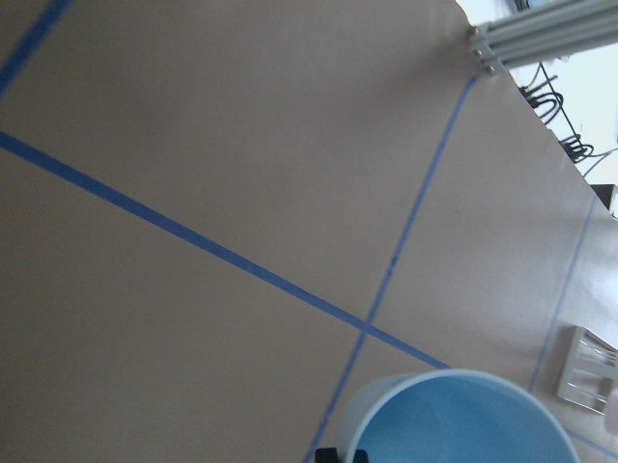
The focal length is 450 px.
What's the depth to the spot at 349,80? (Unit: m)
0.458 m
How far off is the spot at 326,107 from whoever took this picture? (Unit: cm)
44.4 cm
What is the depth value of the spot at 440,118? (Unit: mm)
543 mm
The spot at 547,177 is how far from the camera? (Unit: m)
0.696 m
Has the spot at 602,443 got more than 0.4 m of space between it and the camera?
yep
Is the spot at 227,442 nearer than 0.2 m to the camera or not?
nope
